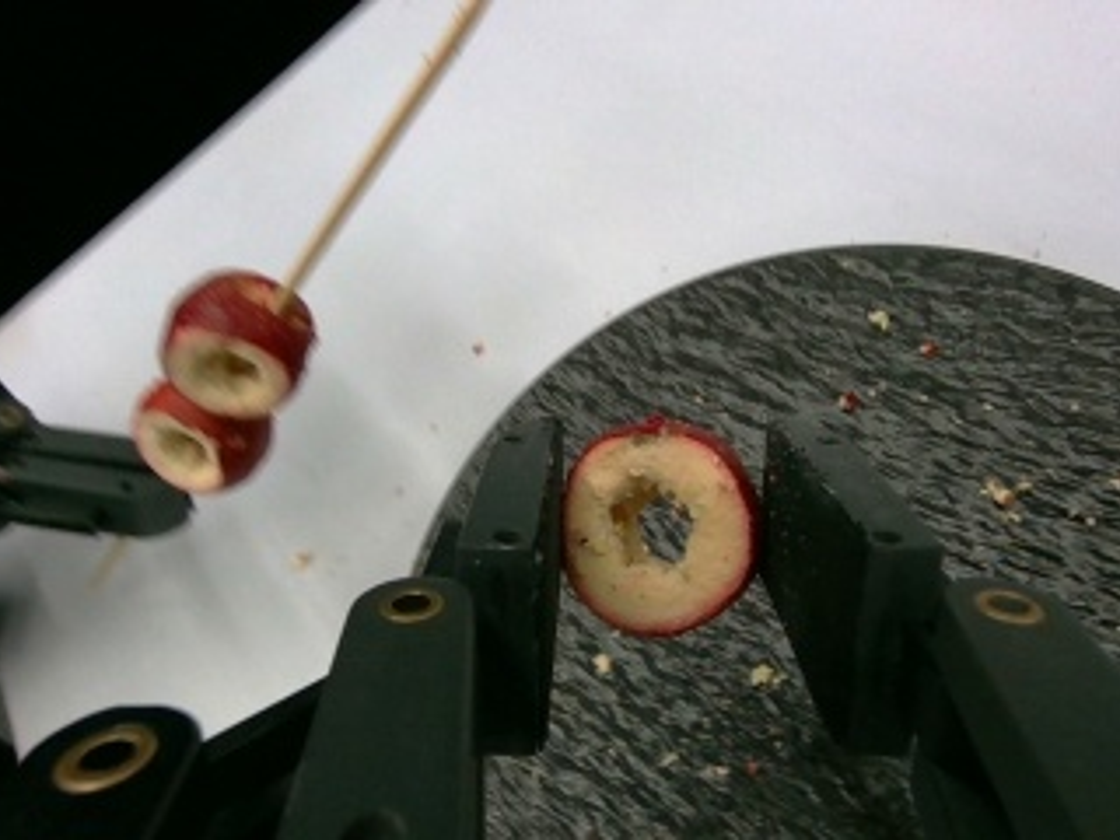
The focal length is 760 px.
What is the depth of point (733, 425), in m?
0.201
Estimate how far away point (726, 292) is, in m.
0.210
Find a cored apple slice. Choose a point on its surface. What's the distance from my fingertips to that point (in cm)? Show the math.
Where the fingertips would meet: pixel (659, 477), depth ≈ 11.2 cm
Cored apple slice: pixel (656, 463), depth ≈ 10.2 cm
Forward = object depth - fingertip depth = 10.2 - 11.2 = -1.0 cm
Right of the fingertips ≈ -0.1 cm
Down from the fingertips ≈ -0.3 cm
Distance = √(forward² + right² + down²) = √((-1.0)² + (-0.1)² + (-0.3)²) = 1.0 cm
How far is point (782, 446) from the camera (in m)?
0.098
